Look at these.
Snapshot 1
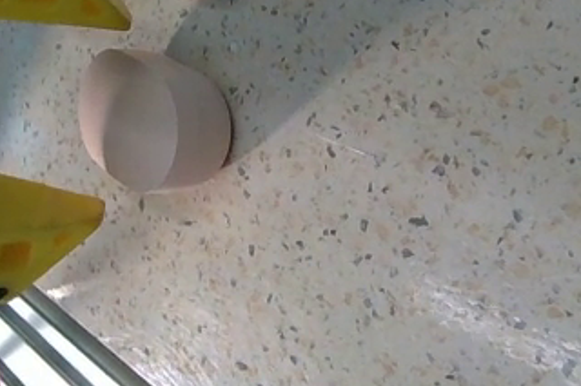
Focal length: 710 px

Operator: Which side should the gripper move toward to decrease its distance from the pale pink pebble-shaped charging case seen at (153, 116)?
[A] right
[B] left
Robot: B
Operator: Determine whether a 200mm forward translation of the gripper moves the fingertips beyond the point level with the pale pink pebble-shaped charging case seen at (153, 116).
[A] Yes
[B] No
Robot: A
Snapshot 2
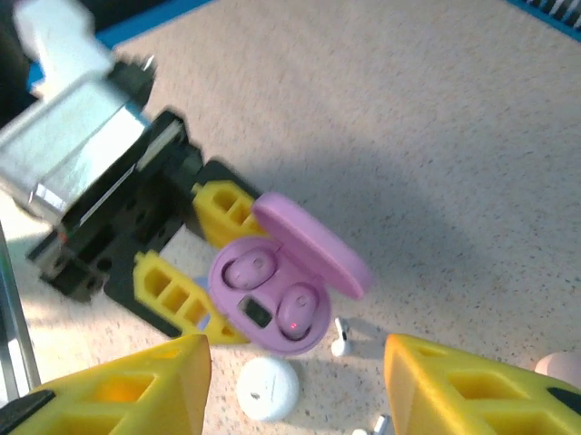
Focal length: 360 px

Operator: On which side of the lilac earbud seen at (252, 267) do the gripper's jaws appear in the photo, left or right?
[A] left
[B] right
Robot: B
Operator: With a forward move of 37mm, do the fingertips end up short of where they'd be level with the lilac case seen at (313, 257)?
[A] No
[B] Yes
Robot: B
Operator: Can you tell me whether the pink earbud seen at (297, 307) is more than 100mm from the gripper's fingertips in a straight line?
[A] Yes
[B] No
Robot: B
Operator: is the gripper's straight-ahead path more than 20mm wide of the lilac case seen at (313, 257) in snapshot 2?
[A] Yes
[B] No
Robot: B
